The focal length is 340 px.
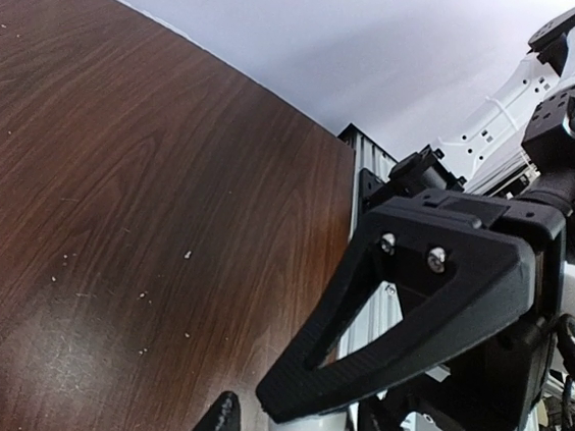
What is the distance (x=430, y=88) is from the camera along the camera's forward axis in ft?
1.843

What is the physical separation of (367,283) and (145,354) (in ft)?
0.667

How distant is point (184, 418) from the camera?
222 mm

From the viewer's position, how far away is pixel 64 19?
14.93 inches

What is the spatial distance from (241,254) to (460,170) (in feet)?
0.939

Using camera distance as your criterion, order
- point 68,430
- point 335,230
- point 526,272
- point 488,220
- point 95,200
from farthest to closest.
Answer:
point 335,230 → point 95,200 → point 68,430 → point 488,220 → point 526,272

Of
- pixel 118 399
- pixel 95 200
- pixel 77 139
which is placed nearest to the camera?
pixel 118 399

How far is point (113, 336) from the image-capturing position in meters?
0.229

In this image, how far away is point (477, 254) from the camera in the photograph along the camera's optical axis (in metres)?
0.080

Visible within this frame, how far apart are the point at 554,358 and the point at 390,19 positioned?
1.817 feet

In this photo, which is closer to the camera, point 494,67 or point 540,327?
point 540,327

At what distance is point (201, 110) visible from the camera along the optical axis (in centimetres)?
43.4

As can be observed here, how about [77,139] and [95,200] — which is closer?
[95,200]

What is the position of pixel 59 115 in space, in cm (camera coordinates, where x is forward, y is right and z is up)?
(30.1, -24.2, 10.8)

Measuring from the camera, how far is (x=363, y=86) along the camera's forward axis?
0.588 m

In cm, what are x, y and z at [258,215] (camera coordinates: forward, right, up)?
(38.8, -3.3, 0.0)

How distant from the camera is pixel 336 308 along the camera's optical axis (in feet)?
0.328

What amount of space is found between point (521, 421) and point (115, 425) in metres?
0.246

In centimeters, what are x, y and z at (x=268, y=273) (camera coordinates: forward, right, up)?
(35.0, -2.0, -6.0)

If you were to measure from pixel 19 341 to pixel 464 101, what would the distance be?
71.3 centimetres

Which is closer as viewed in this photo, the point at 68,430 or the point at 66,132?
the point at 68,430

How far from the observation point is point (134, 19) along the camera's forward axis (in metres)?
0.469

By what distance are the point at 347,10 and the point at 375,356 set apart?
1.871 feet
